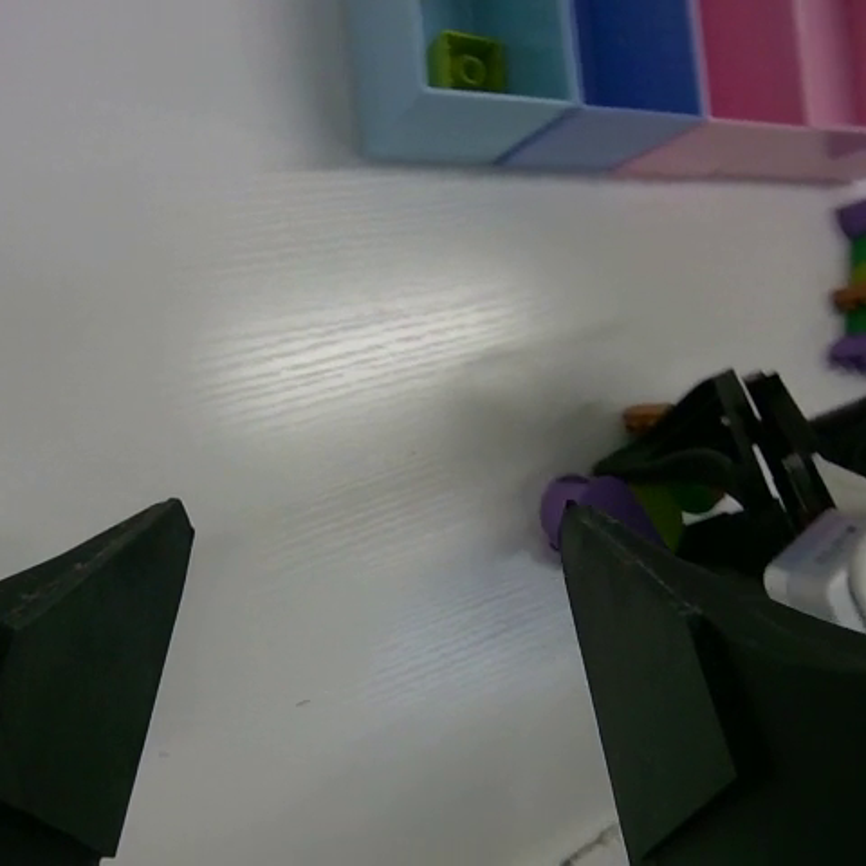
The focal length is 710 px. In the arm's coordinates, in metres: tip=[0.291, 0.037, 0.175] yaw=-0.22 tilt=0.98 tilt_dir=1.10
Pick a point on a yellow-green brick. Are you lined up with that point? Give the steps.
Yellow-green brick: at (466, 60)
Going straight down, the gripper lands at: (252, 502)
Error right in the picture: about 0.096 m
Error up in the picture: about 0.208 m
Picture right, in the arm's axes = (cos(yaw), sin(yaw)) = (cos(-0.22), sin(-0.22)) = (0.976, -0.218)
Picture up, in the arm's axes = (-sin(yaw), cos(yaw)) = (0.218, 0.976)
Move = error right * picture right + error up * picture up = 0.096 * (0.976, -0.218) + 0.208 * (0.218, 0.976) = (0.139, 0.182) m
Goal = tip + move = (0.291, 0.037) + (0.139, 0.182) = (0.430, 0.219) m
Distance to move = sqrt(0.139^2 + 0.182^2) = 0.229 m
Lined up (within 0.02 m)? 0.229 >= 0.02, so no
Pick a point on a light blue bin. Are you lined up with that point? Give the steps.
Light blue bin: at (415, 112)
Going straight down, the gripper lands at: (252, 502)
Error right in the picture: about 0.057 m
Error up in the picture: about 0.158 m
Picture right, in the arm's axes = (cos(yaw), sin(yaw)) = (cos(-0.22), sin(-0.22)) = (0.976, -0.218)
Picture up, in the arm's axes = (-sin(yaw), cos(yaw)) = (0.218, 0.976)
Move = error right * picture right + error up * picture up = 0.057 * (0.976, -0.218) + 0.158 * (0.218, 0.976) = (0.090, 0.142) m
Goal = tip + move = (0.291, 0.037) + (0.090, 0.142) = (0.381, 0.179) m
Distance to move = sqrt(0.090^2 + 0.142^2) = 0.168 m
Lined up (within 0.02 m)? 0.168 >= 0.02, so no
